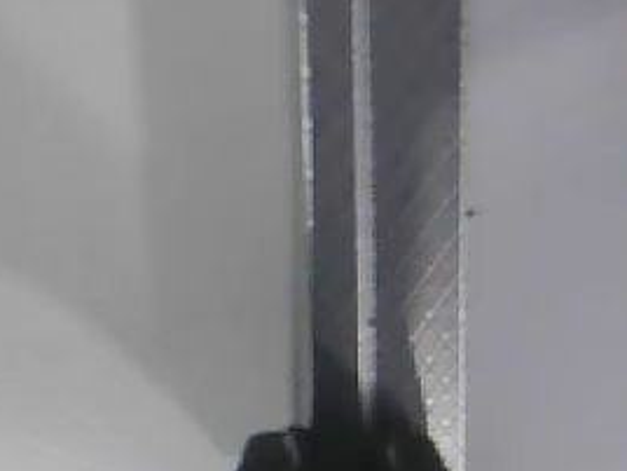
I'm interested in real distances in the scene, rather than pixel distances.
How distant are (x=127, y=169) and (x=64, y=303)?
17mm

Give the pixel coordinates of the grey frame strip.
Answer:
[412,45]

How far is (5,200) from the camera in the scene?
12.5cm

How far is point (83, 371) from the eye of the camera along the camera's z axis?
13.1 cm

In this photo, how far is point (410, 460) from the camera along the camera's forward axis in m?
0.108

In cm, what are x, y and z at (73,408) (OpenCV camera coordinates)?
(-2.8, 2.0, 13.3)

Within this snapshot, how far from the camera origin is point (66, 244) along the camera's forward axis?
0.127m

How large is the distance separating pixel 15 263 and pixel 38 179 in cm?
1.0

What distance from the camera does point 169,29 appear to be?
120 mm

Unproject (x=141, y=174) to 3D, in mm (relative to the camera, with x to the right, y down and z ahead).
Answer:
(-19, -7, 124)

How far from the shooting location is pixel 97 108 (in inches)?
4.81

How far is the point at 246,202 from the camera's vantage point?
0.125 meters

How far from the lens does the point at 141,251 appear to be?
0.417 feet
